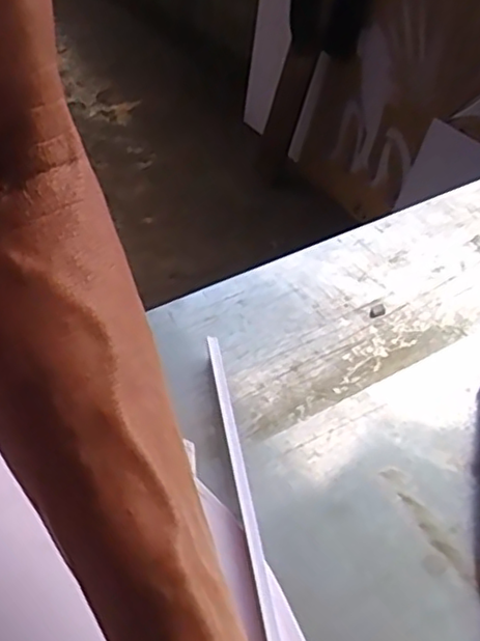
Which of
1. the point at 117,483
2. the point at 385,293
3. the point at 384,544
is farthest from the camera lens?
the point at 385,293

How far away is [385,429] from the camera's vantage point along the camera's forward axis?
1.249 ft

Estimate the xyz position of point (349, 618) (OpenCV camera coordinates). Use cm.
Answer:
(4.8, 13.1, 30.6)

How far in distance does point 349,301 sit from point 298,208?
5.379ft

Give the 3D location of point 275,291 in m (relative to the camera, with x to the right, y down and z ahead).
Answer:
(0.023, -0.019, 0.457)

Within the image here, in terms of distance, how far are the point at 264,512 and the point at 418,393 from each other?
0.393 feet

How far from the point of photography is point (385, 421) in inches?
15.12

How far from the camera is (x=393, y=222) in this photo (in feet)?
1.684

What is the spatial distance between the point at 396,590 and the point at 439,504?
5.0 cm

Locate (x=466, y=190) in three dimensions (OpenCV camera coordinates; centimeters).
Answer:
(17.8, -10.3, 55.1)

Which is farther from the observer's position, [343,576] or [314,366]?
[314,366]

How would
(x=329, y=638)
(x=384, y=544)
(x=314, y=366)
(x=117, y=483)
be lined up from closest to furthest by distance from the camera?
(x=117, y=483), (x=329, y=638), (x=384, y=544), (x=314, y=366)

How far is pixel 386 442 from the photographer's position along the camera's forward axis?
373 millimetres

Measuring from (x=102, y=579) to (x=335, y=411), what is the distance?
7.59 inches

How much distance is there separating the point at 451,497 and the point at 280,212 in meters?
1.824

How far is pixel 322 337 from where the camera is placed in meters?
0.427

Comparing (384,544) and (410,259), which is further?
(410,259)

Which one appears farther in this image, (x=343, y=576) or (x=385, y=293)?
(x=385, y=293)

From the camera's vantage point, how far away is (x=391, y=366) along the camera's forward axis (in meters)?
0.410

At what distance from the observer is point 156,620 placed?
0.214 m

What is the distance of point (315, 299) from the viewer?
0.451 meters

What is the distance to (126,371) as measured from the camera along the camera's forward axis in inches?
9.72

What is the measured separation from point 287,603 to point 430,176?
1.447m
